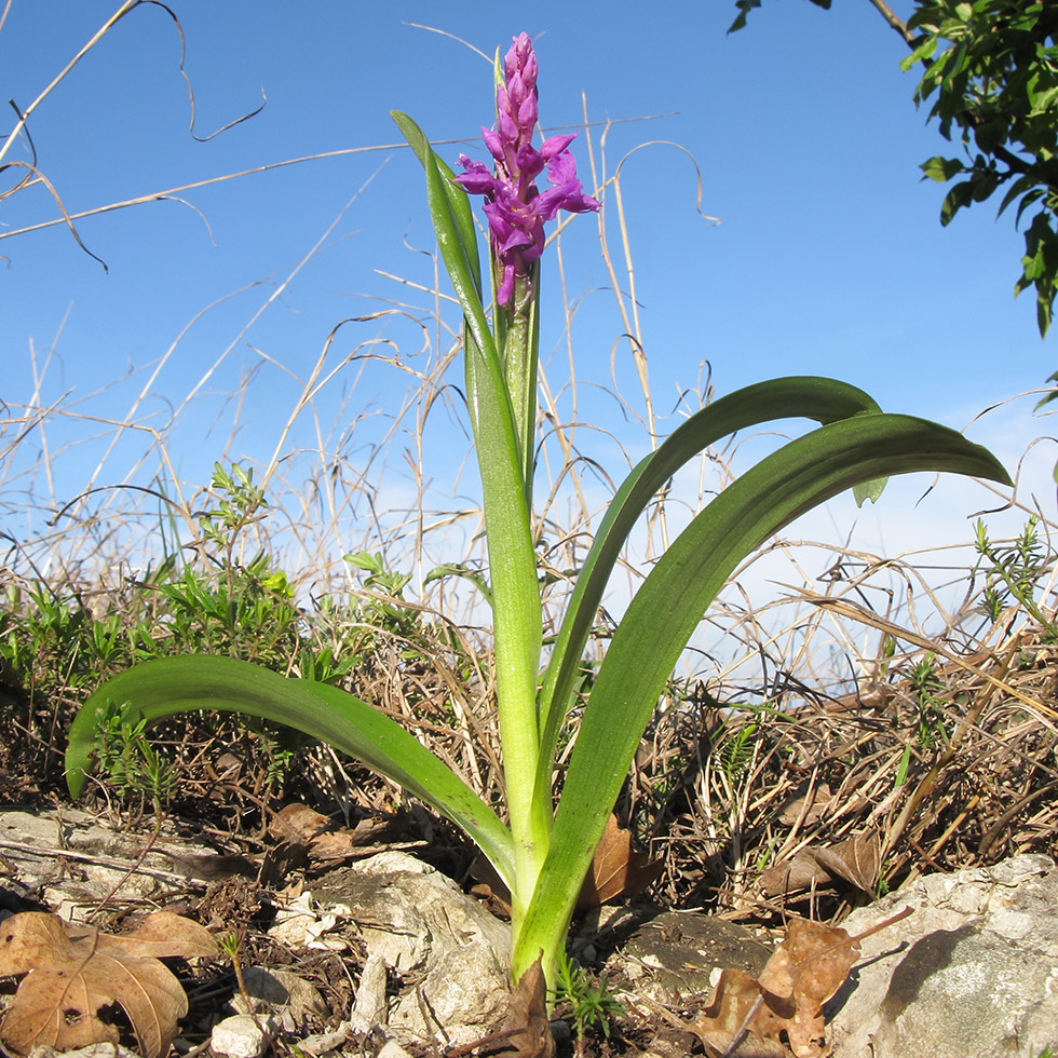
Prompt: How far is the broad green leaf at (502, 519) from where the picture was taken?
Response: roughly 33.0 centimeters

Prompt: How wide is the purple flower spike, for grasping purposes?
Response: roughly 2.9 centimeters

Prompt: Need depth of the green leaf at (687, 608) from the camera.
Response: roughly 30.6 centimeters

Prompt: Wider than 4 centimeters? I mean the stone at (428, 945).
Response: yes

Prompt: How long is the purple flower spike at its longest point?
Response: roughly 6.8 centimeters

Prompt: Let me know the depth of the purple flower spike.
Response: roughly 33.4 centimeters

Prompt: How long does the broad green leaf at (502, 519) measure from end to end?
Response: roughly 19.7 centimeters

